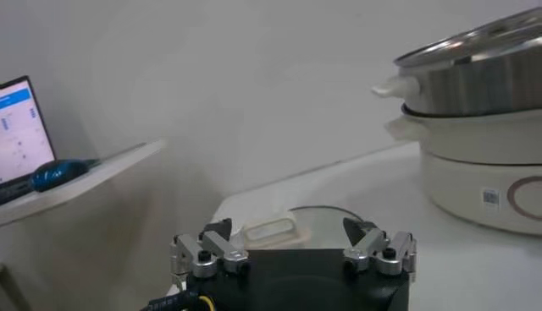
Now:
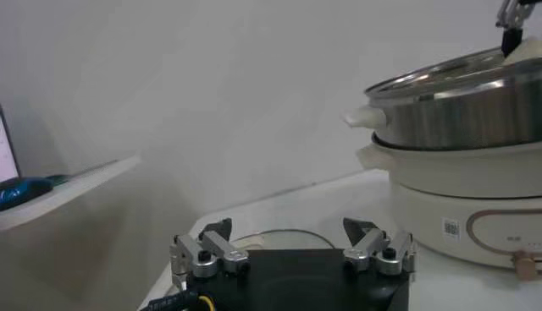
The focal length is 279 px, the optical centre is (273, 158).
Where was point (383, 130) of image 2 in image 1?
[415, 99]
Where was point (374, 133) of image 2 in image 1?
[404, 105]
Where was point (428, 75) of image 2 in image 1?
[462, 42]
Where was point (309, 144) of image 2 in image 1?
[332, 123]
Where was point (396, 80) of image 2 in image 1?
[428, 49]
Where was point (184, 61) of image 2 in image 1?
[204, 43]
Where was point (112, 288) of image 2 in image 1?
[145, 267]
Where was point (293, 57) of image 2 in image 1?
[314, 32]
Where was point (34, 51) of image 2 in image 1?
[61, 41]
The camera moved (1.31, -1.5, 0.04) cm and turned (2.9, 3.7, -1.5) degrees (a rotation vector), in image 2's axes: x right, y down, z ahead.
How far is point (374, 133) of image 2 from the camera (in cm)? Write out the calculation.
Same point in image 1: (404, 105)
Lens distortion: small
Without the rotation = (404, 105) rotated by (-2.9, -3.7, 1.5) degrees = (383, 124)
Disparity in x = 383 - 374 = 9 px, too small to triangulate
Depth by eye ≈ 42.2 cm
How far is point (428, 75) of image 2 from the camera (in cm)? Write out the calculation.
Same point in image 1: (462, 42)
Lens distortion: small
Without the rotation = (462, 42) rotated by (-2.9, -3.7, 1.5) degrees = (436, 67)
Disparity in x = 436 - 428 = 8 px, too small to triangulate
Depth by eye ≈ 47.2 cm
